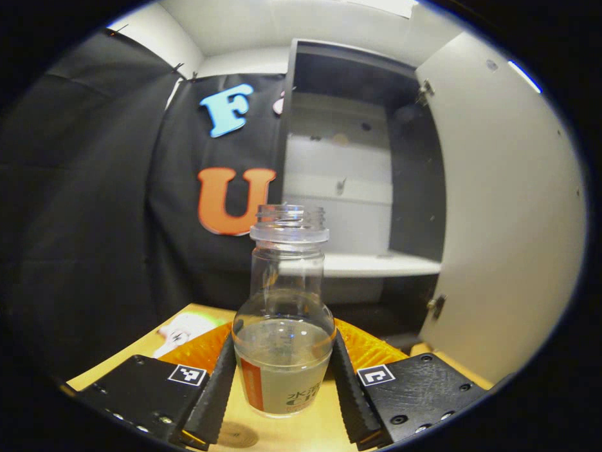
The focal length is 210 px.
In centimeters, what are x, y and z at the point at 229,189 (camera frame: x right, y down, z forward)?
(-26.9, -15.7, 73.2)

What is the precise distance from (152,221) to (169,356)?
0.812 m

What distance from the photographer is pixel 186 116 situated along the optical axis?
28.09 inches

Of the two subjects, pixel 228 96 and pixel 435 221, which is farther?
pixel 228 96

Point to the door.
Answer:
(503,221)

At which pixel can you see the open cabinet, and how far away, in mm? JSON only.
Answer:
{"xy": [352, 182], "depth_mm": 578}

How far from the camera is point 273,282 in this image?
0.316 ft

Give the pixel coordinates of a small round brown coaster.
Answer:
(237, 435)

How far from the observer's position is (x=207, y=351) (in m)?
0.088

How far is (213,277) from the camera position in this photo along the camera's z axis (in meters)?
0.709

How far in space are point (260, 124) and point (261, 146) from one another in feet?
0.415

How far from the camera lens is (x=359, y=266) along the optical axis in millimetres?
331

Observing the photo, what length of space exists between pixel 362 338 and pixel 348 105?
0.735 m

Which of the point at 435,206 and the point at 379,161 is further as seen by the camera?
the point at 379,161

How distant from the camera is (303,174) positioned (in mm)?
563

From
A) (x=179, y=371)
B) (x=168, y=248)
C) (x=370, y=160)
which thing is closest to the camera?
(x=179, y=371)

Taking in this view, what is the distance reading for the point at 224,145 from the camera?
0.741m

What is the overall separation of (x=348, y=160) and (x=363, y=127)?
0.156m

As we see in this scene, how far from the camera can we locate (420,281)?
0.405 meters

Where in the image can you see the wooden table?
[291,436]

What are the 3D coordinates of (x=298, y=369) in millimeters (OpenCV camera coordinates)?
(0, 84, 82)
